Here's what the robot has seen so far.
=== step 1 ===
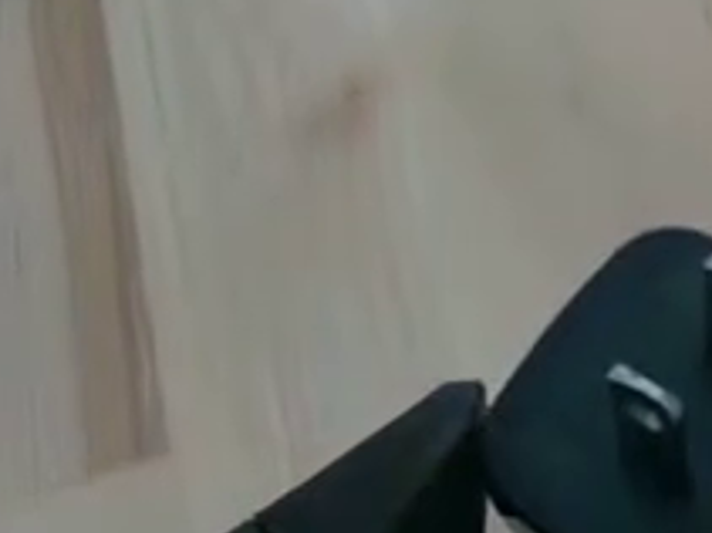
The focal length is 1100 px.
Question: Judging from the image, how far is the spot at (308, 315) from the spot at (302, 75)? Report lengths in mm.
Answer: Going straight from the spot at (308, 315) to the spot at (302, 75) covers 41mm.

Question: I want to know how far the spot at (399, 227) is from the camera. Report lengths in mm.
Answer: In this image, the depth of the spot at (399, 227) is roughly 153mm.

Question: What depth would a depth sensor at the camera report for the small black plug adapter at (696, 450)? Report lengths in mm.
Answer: The small black plug adapter at (696, 450) is at a depth of 89mm.

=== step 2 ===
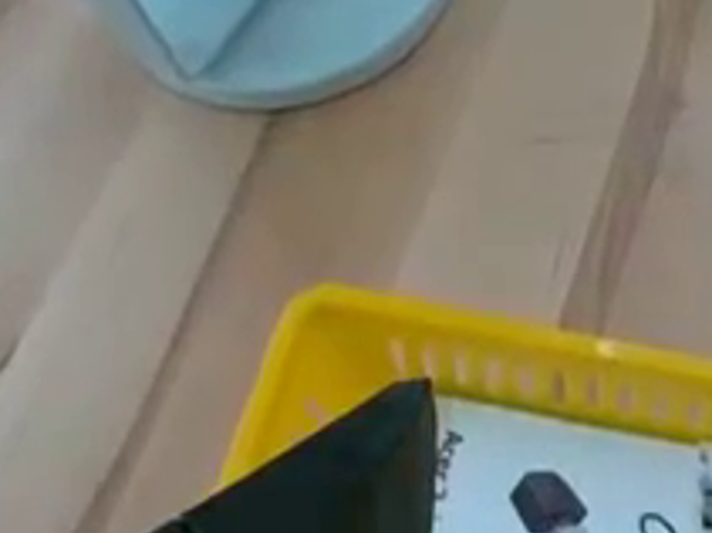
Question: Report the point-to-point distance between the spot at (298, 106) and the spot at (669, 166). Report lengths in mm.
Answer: Going straight from the spot at (298, 106) to the spot at (669, 166) covers 106mm.

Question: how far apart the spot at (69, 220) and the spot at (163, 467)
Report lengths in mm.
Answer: Taking depth into account, the spot at (69, 220) and the spot at (163, 467) are 78mm apart.

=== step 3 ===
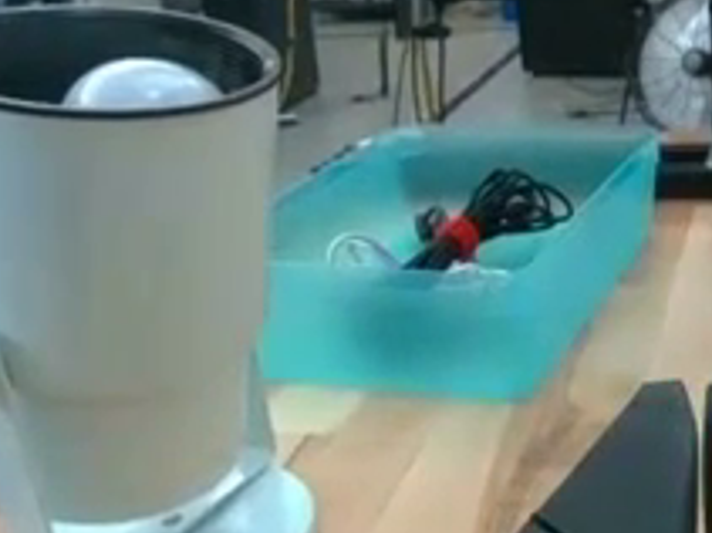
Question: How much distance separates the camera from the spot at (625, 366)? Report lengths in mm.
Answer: The image puts the spot at (625, 366) at a depth of 421mm.

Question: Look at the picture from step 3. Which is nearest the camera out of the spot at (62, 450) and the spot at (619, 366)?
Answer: Of the two, the spot at (62, 450) and the spot at (619, 366), the one nearest the camera is the spot at (62, 450).

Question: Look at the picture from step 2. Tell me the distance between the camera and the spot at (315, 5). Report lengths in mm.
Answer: The camera is separated from the spot at (315, 5) by 318mm.

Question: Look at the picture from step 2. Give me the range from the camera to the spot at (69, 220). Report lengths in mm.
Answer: The camera sees the spot at (69, 220) at a depth of 320mm.

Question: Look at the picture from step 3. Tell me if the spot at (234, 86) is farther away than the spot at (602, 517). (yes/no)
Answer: Yes.

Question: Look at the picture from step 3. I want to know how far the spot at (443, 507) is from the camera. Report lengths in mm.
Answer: The spot at (443, 507) appears at a camera distance of 371mm.

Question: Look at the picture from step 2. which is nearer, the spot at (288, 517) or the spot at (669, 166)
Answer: When the spot at (288, 517) and the spot at (669, 166) are compared by distance to the camera, the closer is the spot at (288, 517).

